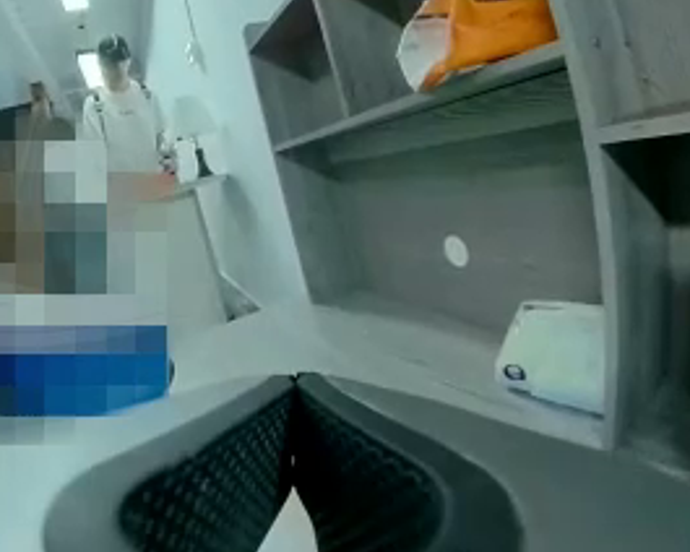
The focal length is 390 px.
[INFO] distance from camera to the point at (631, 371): 0.317 metres
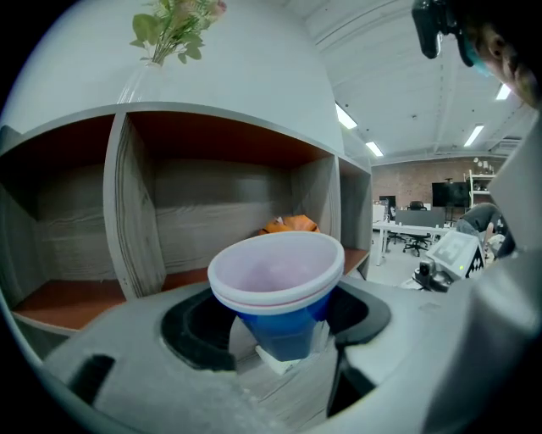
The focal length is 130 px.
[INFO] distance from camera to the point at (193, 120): 0.102 metres
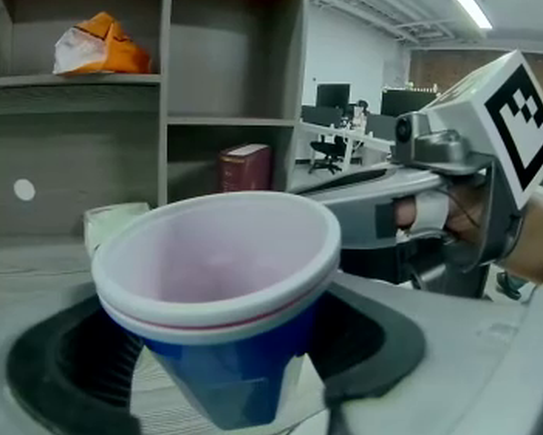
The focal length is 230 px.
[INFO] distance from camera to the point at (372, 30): 3.399 metres
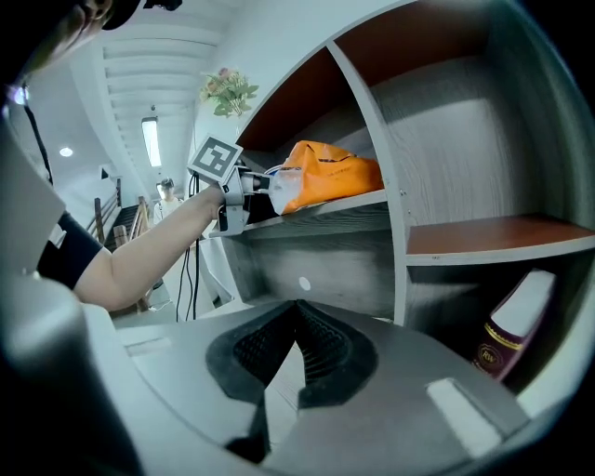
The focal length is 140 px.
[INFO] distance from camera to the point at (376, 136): 0.107 metres
